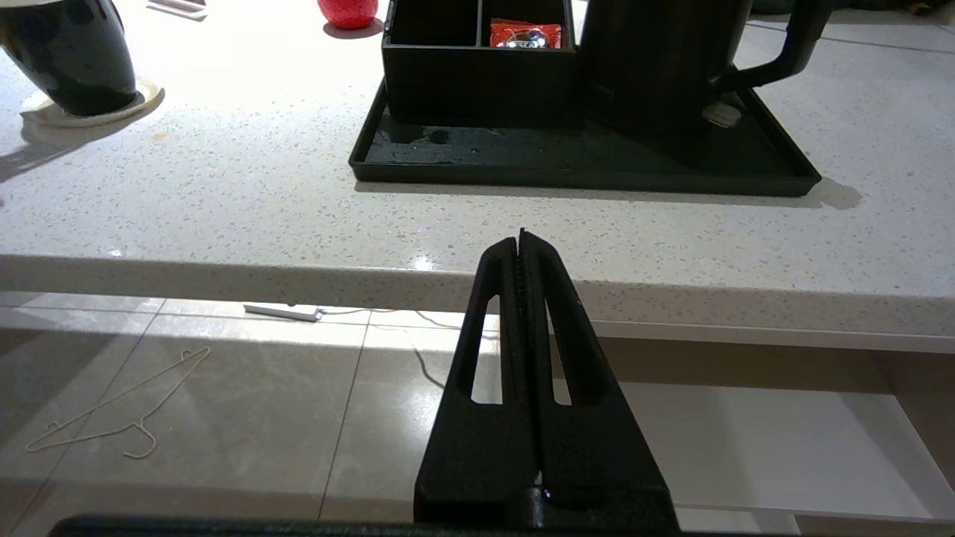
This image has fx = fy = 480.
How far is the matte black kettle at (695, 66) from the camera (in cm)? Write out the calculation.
True size: about 16.7 cm
Edge pixels: (580, 66), (804, 66)
Size in pixels = 804 - 580 = 224 px
Distance = focal length * true size / size in pixels = 480 * 16.7 / 224 = 35.8 cm
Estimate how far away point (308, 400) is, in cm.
117.7
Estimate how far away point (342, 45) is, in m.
0.514
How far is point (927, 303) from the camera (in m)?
0.289
